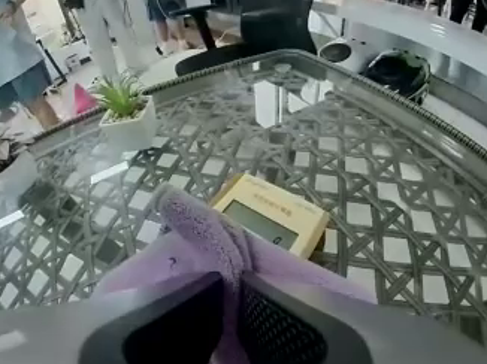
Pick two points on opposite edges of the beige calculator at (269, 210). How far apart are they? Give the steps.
True size ≈ 8.3 cm
Edges: (225, 186), (322, 239)
Size in pixels = √((322 − 225)² + (239 − 186)²) = 111 px
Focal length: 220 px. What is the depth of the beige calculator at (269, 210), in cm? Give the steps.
Depth = focal length × true size / size in pixels = 220 × 8.3 / 111 = 16.5 cm
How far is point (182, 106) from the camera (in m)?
0.34
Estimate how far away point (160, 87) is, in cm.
37.2
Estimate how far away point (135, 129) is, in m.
0.23
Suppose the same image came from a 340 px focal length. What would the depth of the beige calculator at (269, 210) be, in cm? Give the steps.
Depth = focal length × true size / size in pixels = 340 × 8.3 / 111 = 25.4 cm
